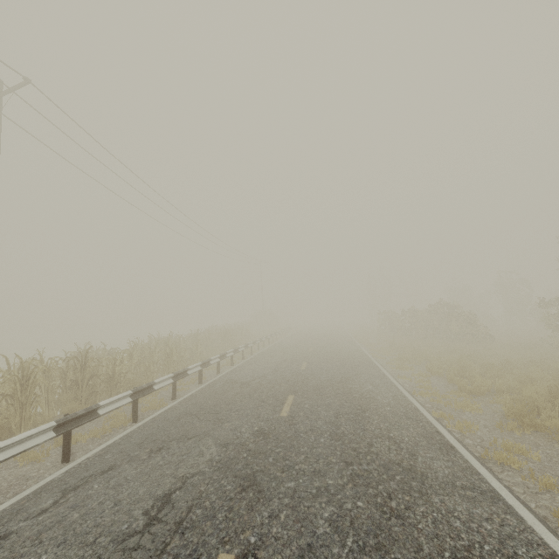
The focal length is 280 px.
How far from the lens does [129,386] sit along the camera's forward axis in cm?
997

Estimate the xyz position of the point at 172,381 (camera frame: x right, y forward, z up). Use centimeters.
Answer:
(-343, 897, -327)

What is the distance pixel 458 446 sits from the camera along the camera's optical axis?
549 cm

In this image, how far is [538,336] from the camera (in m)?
24.1

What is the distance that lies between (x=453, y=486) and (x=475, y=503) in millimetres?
383

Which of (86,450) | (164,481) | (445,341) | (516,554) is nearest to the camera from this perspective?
(516,554)

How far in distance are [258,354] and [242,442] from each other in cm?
1316

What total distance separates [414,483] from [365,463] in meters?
0.79

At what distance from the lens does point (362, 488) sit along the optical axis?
411cm

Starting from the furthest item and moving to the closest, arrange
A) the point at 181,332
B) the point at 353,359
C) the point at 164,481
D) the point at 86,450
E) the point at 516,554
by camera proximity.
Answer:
1. the point at 181,332
2. the point at 353,359
3. the point at 86,450
4. the point at 164,481
5. the point at 516,554

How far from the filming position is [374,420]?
6707mm

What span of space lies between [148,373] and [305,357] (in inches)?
329

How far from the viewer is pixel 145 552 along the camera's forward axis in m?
3.08

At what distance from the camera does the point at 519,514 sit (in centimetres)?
364

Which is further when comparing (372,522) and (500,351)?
(500,351)

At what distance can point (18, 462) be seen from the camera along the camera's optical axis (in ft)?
18.6

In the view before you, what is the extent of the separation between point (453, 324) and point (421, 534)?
2111 cm

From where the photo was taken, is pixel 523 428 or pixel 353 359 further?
pixel 353 359

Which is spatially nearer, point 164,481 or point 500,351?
point 164,481

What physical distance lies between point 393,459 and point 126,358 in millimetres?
9009

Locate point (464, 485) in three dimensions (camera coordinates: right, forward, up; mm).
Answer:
(2801, 4238, -3119)
